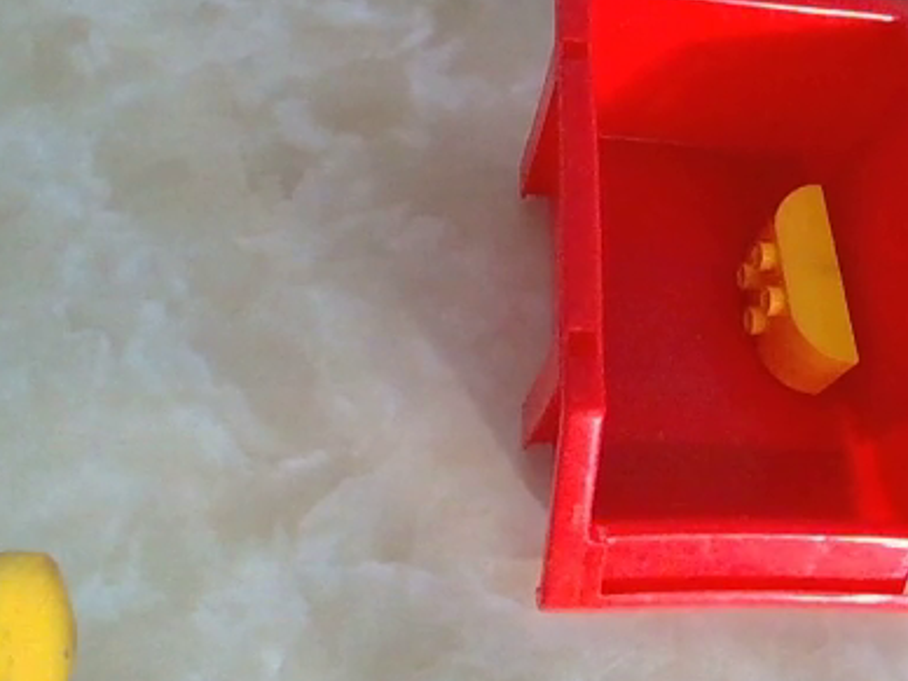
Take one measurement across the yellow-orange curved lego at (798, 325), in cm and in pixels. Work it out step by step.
True span ≈ 6.1 cm
Endpoints: (774, 213), (813, 394)
Span in the image = √((813 - 774)² + (394 - 213)²) = 185 px
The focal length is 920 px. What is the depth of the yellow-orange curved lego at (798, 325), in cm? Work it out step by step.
Distance = focal length × true span / span in the image = 920 × 6.1 / 185 = 30.3 cm
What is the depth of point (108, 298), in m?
0.29
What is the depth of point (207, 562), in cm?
26.2
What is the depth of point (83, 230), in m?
0.30
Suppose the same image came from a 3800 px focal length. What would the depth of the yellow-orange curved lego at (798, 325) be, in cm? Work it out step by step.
Distance = focal length × true span / span in the image = 3800 × 6.1 / 185 = 125.3 cm
